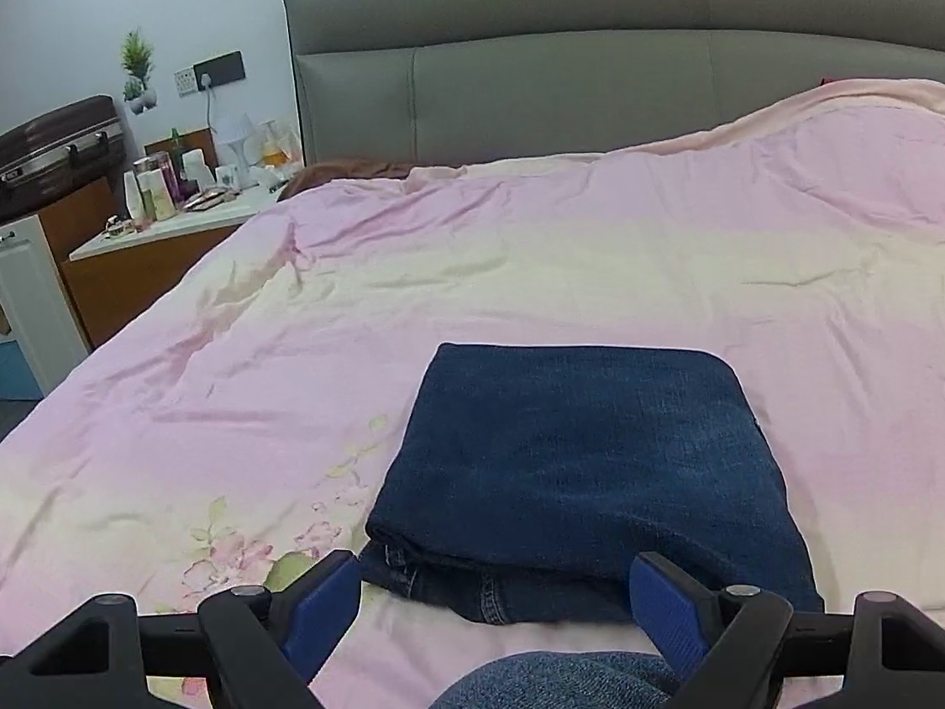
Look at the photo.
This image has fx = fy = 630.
<question>Which side edge of the image is the suitcase at <47, 154> close to, right or left?</question>
<answer>left</answer>
<question>Suppose a sheet of paper hides the photo's right half. Would most of the pink bed cover at <744, 272> be hidden?</question>
<answer>yes</answer>
